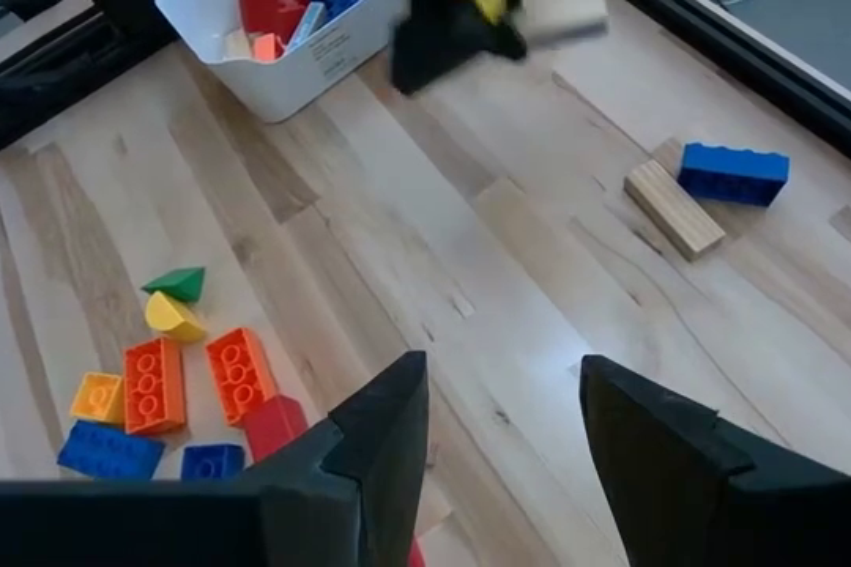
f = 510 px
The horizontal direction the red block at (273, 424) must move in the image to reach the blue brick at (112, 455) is left.
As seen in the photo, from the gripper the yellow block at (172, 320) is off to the left.
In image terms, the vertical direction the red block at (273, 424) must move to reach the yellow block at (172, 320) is up.
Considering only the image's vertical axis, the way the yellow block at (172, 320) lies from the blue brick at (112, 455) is up.
